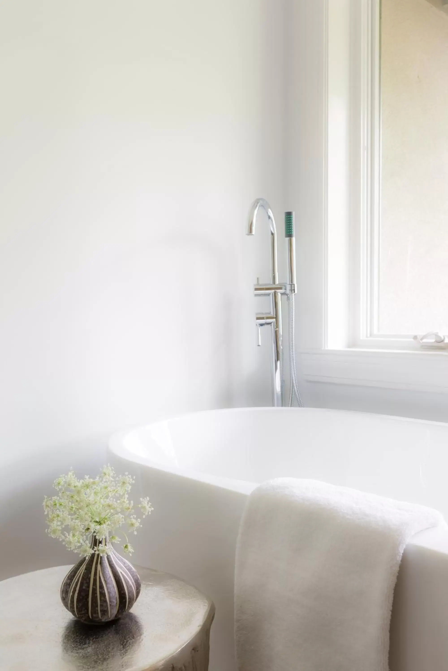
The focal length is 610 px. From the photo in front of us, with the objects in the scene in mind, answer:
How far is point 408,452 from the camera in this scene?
1.69 metres

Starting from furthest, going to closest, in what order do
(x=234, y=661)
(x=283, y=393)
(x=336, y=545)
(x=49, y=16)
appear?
(x=283, y=393), (x=49, y=16), (x=234, y=661), (x=336, y=545)

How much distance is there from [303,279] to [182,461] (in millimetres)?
868

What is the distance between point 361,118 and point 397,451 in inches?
50.3

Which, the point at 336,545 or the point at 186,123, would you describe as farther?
the point at 186,123

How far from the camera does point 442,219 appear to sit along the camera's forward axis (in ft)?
6.88

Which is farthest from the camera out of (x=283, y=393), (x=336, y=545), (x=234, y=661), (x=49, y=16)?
(x=283, y=393)

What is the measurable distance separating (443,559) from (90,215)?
132 cm

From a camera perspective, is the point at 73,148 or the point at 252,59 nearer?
the point at 73,148

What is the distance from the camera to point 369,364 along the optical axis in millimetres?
2043

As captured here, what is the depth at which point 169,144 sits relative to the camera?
6.42ft

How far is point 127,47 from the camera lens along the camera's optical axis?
1.82 m

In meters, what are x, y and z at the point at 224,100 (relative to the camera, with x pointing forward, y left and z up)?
(2.14, 0.00, 0.83)

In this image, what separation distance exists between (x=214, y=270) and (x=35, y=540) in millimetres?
1035

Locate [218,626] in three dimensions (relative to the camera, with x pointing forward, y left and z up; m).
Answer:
(1.15, 0.01, -0.55)

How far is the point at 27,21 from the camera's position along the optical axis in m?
1.57

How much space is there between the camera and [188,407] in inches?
80.7

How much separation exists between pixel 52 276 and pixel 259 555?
3.22ft

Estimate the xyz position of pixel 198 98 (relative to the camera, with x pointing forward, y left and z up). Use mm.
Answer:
(2043, 87, 799)

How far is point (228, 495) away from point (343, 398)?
1.15 m

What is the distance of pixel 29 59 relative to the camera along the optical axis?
5.17 ft

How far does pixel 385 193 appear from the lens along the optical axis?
2281 millimetres
